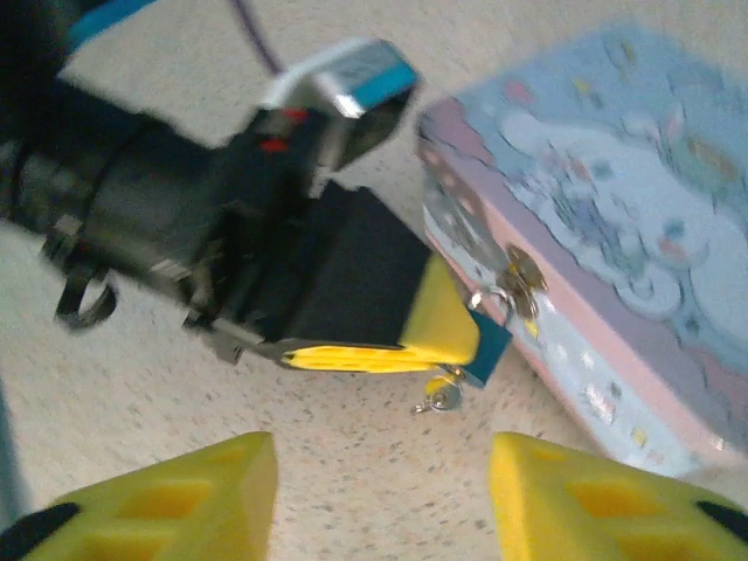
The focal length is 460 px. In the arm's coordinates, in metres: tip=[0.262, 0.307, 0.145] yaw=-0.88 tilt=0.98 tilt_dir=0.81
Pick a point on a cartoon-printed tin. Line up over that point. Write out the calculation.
Cartoon-printed tin: at (598, 157)
Going straight down, the gripper lands at: (433, 502)
Error right in the picture ≈ 0.080 m
Error up in the picture ≈ 0.118 m
Picture right, in the arm's axes = (cos(yaw), sin(yaw)) = (cos(-0.88), sin(-0.88)) = (0.637, -0.771)
Picture up, in the arm's axes = (-sin(yaw), cos(yaw)) = (0.771, 0.637)
Move = error right × picture right + error up × picture up = 0.080 × (0.637, -0.771) + 0.118 × (0.771, 0.637) = (0.142, 0.013) m
Goal = tip + move = (0.262, 0.307) + (0.142, 0.013) = (0.404, 0.320) m
Length of the move = √(0.142² + 0.013²) = 0.143 m
Lined up before the move (within 0.02 m)? 0.143 ≥ 0.02, so no
